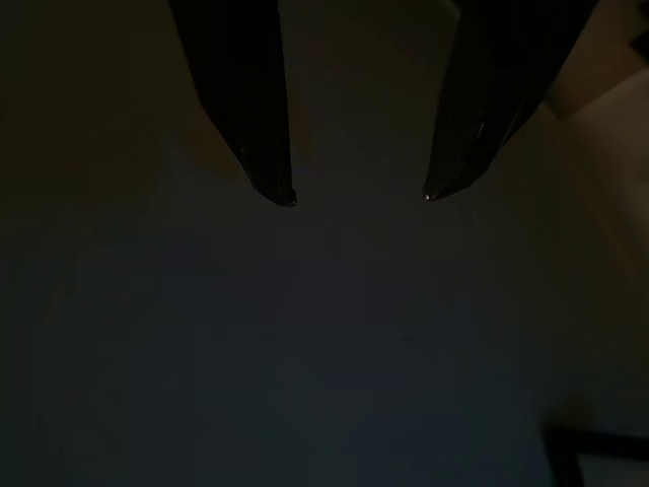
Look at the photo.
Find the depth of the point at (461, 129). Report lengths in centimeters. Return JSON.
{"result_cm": 8}
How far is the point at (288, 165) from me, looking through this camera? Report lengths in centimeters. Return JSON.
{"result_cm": 10}
